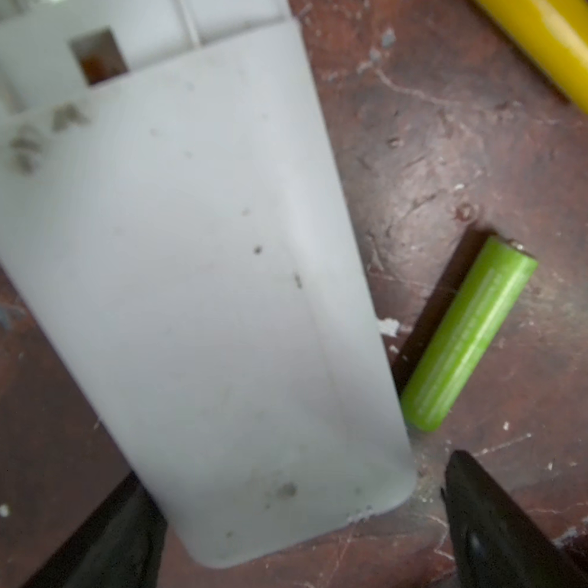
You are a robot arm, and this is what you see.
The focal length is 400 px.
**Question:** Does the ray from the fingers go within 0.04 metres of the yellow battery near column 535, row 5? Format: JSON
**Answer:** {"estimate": false}

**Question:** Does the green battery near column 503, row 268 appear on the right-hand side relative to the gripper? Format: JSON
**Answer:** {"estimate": true}

